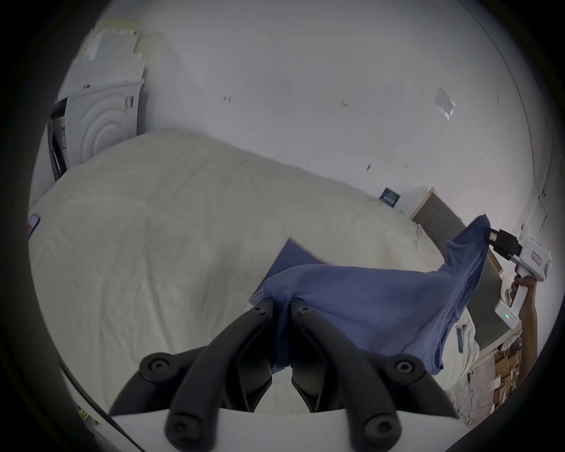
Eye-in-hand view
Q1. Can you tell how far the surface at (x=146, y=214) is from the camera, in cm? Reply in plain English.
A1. Approximately 32.3 centimetres.

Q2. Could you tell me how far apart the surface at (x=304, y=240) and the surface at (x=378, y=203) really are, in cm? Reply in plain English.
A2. Estimated: 82.7 centimetres.

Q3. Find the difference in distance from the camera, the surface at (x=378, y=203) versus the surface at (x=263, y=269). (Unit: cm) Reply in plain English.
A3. The gap is 65.9 centimetres.

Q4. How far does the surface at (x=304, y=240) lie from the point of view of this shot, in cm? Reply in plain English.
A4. About 47.5 centimetres from the camera.

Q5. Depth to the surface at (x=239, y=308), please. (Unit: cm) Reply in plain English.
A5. Its depth is about 27.7 centimetres.

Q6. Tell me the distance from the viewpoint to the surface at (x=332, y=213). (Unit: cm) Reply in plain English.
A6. Somewhere near 65.8 centimetres.

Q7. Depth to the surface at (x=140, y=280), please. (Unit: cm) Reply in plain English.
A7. Around 22.6 centimetres.

